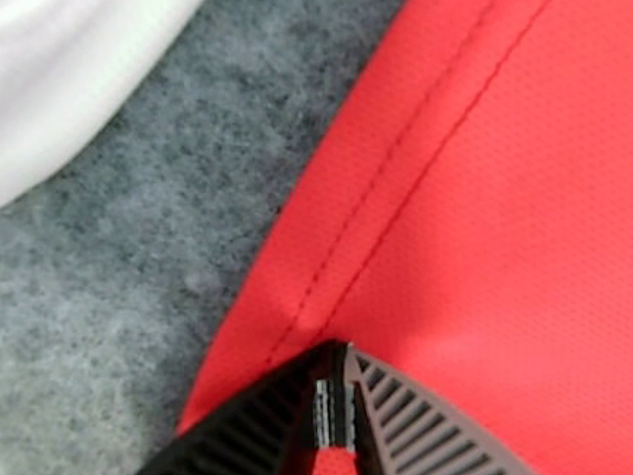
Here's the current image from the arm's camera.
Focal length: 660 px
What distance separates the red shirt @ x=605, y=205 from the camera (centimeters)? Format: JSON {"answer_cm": 12.8}
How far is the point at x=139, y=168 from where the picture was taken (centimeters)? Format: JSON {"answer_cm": 13.6}
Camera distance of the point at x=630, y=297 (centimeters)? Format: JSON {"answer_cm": 13.2}
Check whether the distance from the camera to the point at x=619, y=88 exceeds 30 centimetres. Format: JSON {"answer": false}
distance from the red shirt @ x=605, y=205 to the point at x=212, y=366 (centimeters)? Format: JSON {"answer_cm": 8.5}
